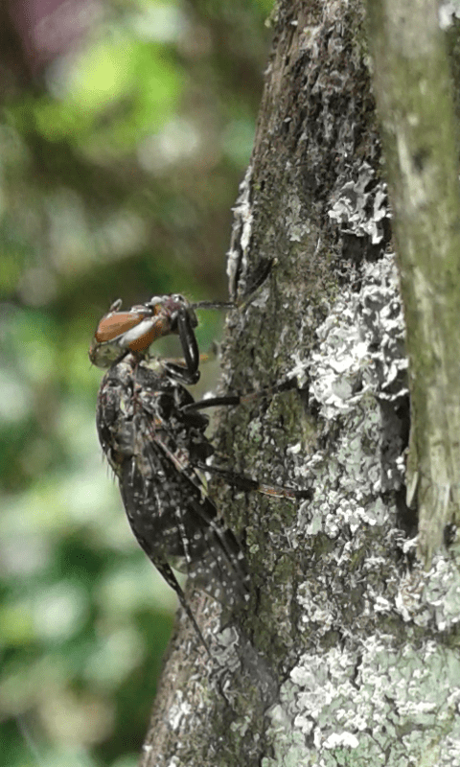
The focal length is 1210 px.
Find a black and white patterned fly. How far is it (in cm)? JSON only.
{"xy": [166, 478], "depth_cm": 4.1}
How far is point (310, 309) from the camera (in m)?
0.034
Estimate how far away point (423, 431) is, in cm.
3.0
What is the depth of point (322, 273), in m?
0.034
